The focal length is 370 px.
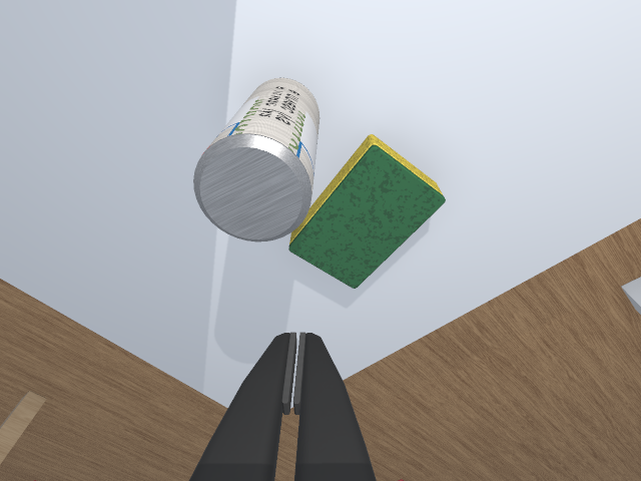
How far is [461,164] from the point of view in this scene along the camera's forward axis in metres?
0.29

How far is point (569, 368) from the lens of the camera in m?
1.51

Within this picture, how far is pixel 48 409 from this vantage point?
1.77m

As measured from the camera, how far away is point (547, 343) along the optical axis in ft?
4.69

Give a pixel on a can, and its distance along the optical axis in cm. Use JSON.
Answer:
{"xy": [261, 164], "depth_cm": 15.4}

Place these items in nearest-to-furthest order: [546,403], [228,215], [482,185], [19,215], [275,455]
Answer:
[275,455] → [228,215] → [482,185] → [19,215] → [546,403]

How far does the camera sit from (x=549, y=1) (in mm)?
232

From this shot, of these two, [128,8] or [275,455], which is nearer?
[275,455]

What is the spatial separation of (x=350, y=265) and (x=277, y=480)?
7.417 ft

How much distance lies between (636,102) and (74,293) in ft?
1.69

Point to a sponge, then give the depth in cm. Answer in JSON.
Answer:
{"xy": [366, 213], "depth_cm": 28.4}

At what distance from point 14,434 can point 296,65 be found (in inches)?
80.76

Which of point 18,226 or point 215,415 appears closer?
point 18,226

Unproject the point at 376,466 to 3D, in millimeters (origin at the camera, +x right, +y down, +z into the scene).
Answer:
(299, 1217, 1989)

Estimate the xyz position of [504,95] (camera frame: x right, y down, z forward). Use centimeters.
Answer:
(13.1, -10.3, 26.3)

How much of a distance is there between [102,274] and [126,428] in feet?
6.21

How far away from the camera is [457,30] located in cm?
24.2

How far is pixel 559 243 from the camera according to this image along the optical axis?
0.33m

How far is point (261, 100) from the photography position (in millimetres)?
200
